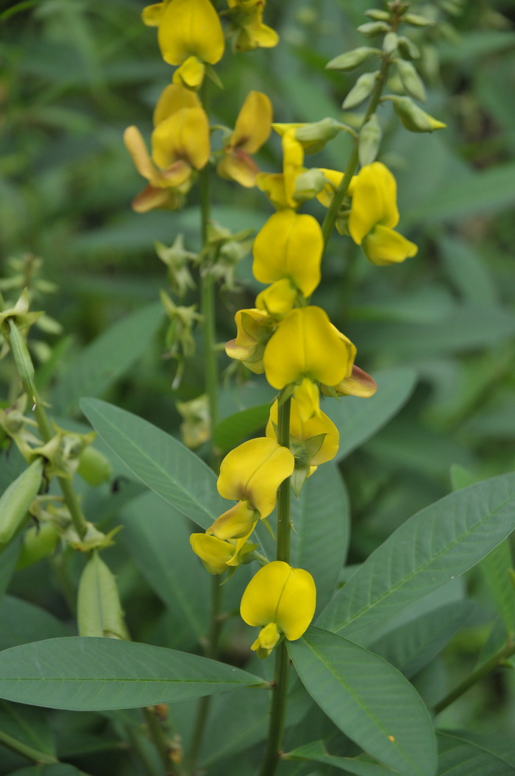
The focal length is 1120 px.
nearest to cam (the lanceolate leaf located at (158, 461)|the point at (185, 588)): The lanceolate leaf located at (158, 461)
the green leaf located at (168, 564) vs the green stem located at (353, 157) nearer: The green stem
the point at (59, 400)-the yellow flower located at (170, 149) closer to camera: The yellow flower located at (170, 149)
lens-to-green seed pod located at (99, 602) distance: 36.8 cm
viewer distance to the point at (40, 430): 35.5 cm
the point at (40, 430) → the green leaf located at (168, 564) length: 13.9 cm
camera range to the point at (473, 546): 34.4 cm
